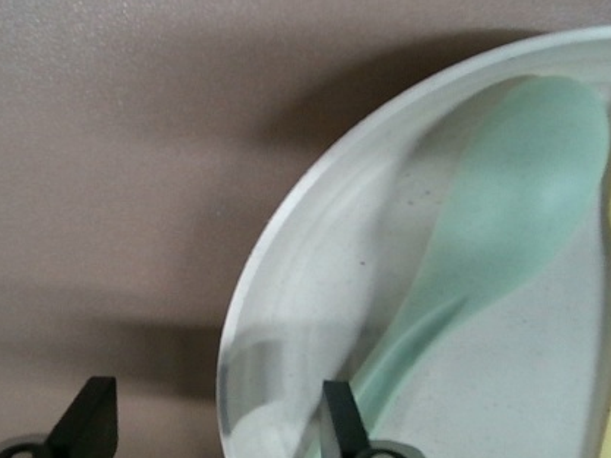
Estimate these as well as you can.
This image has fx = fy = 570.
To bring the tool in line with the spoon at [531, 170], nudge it right.
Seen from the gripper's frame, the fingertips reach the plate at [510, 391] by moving 9.5 centimetres right, 0.2 centimetres up and 2.1 centimetres forward.
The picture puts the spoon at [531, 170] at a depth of 15.3 centimetres.
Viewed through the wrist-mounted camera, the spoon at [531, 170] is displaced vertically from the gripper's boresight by 7.5 centimetres up.
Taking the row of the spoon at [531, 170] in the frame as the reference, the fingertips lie below it.
